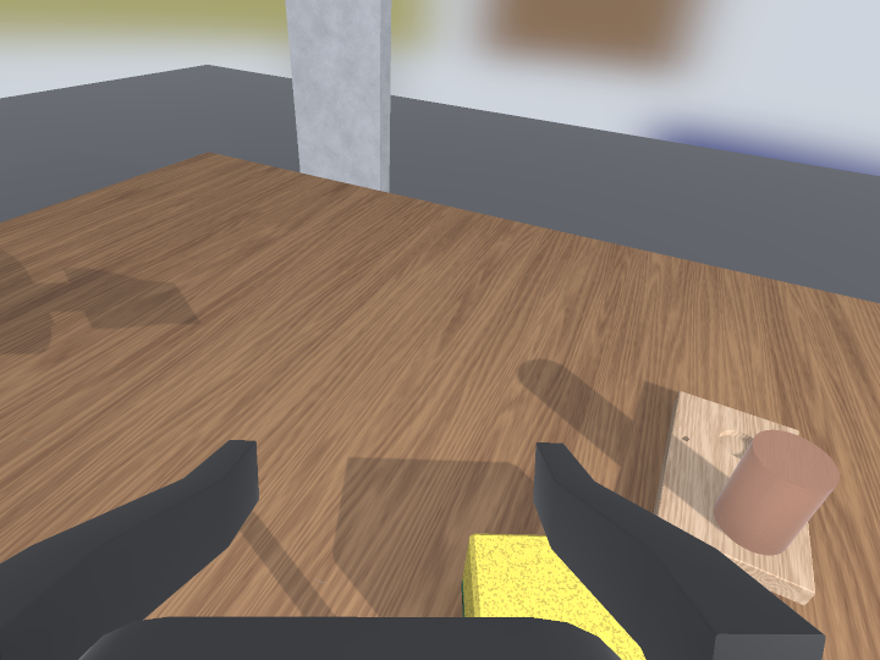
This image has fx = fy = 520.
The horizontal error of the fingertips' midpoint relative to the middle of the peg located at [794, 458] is 19 cm.
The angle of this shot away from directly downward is 55 deg.
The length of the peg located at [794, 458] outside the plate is 5 cm.
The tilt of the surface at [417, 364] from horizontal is 0 deg.
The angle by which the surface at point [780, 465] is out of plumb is 90 deg.
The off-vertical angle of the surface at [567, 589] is 90 deg.
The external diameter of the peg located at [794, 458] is 4 cm.
